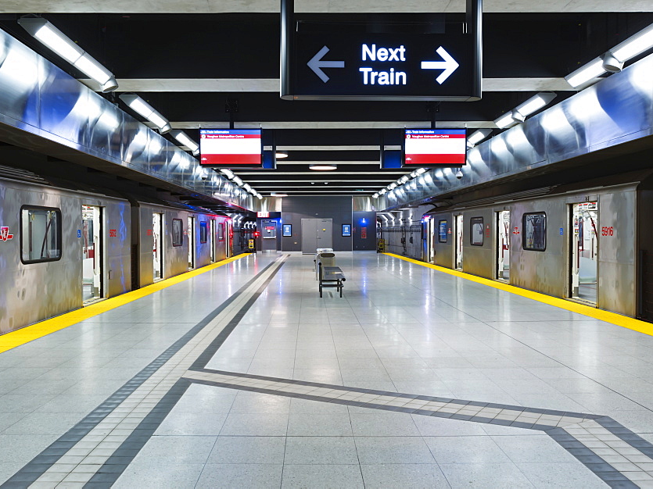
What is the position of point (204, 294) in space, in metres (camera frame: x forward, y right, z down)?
(10.43, -2.65, 1.10)

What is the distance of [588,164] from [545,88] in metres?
2.44

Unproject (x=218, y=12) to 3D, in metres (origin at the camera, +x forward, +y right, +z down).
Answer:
(5.00, -1.13, -2.43)

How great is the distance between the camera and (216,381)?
14.0 feet

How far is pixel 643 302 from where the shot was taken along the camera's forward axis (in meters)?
7.18

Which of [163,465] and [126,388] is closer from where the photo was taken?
[163,465]

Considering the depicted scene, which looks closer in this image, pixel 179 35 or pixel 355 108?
pixel 179 35

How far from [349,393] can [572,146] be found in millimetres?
6253

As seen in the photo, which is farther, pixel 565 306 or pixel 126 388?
pixel 565 306

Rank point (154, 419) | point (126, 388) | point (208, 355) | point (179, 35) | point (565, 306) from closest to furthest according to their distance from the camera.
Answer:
point (154, 419) < point (126, 388) < point (208, 355) < point (179, 35) < point (565, 306)

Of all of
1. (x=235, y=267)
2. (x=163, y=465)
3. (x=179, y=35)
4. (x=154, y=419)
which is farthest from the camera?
(x=235, y=267)

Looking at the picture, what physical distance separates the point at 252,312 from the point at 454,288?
553 centimetres

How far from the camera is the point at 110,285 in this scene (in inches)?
395

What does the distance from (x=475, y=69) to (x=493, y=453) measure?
2.78 metres

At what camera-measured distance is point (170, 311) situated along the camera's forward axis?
27.1 ft

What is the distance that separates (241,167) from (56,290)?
3786 millimetres

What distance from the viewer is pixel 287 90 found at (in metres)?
3.64

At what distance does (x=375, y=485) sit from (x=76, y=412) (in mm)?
2348

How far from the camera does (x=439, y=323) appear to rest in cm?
700

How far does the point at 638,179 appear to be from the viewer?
6991 mm

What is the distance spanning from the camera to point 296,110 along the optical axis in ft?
30.7

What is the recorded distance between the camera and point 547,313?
785 cm

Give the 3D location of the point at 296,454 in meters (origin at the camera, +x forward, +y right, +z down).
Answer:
(2.86, -0.18, 1.26)
